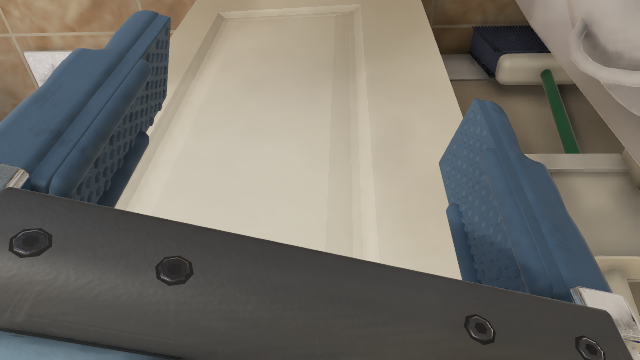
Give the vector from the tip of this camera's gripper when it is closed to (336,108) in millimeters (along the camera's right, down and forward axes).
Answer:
(20, -55, 388)

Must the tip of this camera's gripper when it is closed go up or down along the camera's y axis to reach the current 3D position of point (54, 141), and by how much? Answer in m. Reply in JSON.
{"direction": "down", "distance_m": 0.020}

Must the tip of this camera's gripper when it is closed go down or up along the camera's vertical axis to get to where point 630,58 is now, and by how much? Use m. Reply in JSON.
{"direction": "up", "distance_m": 0.094}

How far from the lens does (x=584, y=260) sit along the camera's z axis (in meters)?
0.100

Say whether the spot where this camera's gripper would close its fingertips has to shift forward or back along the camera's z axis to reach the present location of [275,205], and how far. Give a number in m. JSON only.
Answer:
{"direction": "forward", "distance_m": 0.266}

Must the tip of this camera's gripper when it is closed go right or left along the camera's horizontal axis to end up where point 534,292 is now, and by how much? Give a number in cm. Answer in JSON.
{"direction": "right", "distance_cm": 4.4}

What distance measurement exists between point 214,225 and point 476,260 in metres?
0.309

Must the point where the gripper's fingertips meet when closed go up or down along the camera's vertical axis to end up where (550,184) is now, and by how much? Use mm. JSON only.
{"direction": "down", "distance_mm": 28}

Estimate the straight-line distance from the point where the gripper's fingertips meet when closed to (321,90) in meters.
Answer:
0.427

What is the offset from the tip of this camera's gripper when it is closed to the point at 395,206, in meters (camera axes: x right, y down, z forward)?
(0.066, 0.050, 0.252)

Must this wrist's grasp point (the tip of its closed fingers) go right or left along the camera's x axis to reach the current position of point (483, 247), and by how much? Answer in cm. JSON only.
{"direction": "right", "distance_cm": 4.3}

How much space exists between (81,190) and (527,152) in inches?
32.67

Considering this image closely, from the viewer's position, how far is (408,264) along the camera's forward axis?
0.354 meters

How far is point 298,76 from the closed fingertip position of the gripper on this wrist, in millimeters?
465

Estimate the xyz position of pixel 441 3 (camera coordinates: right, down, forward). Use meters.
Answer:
(0.263, -0.383, 1.015)

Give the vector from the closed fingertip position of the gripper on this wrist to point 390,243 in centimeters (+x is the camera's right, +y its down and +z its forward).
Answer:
(5.6, 7.7, 22.0)

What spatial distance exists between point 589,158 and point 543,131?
0.689 feet

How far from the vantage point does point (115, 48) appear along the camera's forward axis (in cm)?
11.4

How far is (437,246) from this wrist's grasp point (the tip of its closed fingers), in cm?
24.6

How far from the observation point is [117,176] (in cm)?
11.5
